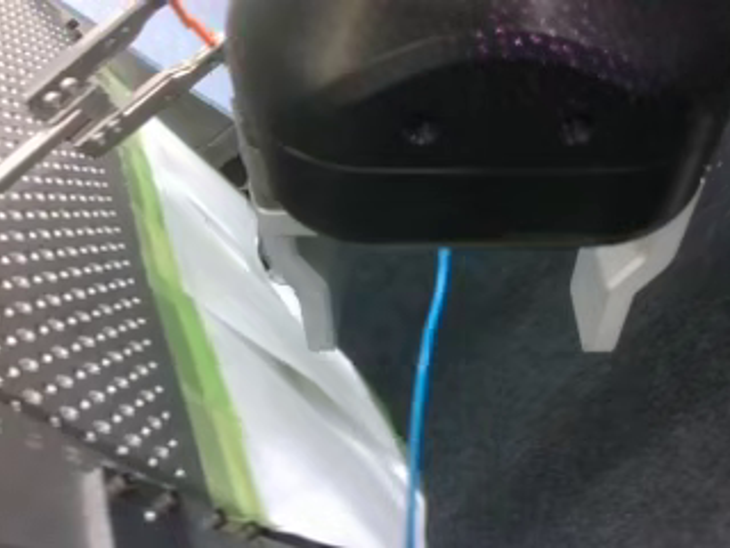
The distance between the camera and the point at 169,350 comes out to 458 millimetres.
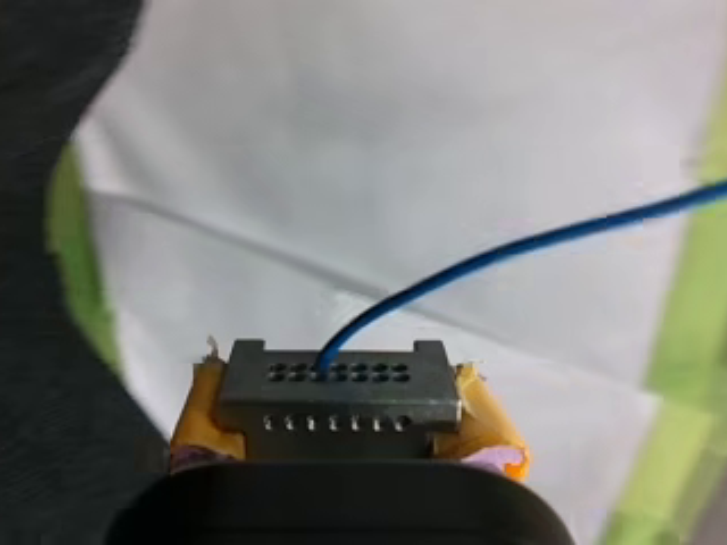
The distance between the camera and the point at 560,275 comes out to 354 millimetres.
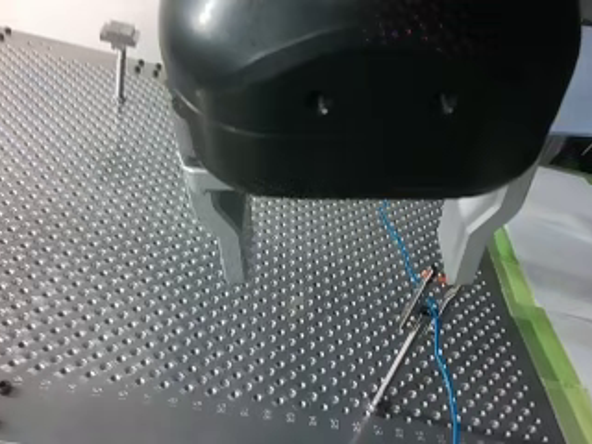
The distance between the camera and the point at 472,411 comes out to 533 millimetres.
